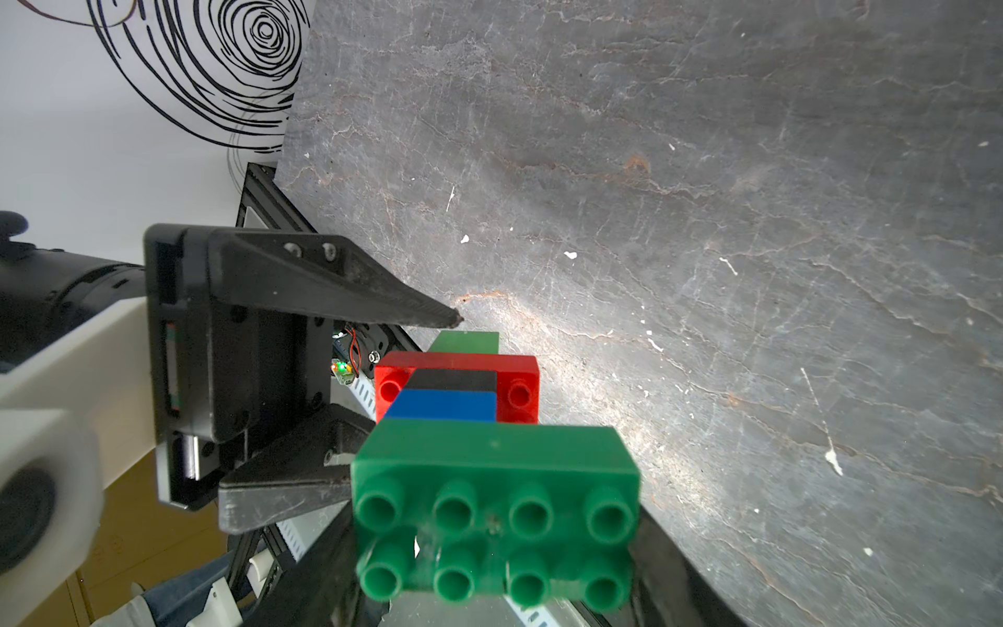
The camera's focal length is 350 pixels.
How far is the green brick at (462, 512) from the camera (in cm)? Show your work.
Physical size ~ 6.0 cm
Opposite edges: (354, 508), (636, 520)
Apparent size = sqrt((636 - 354)**2 + (520 - 508)**2) = 282 px
Depth = focal length * physical size / apparent size = 350 * 6.0 / 282 = 7.4 cm
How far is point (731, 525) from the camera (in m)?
0.265
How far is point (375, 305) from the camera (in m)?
0.123
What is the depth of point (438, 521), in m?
0.074
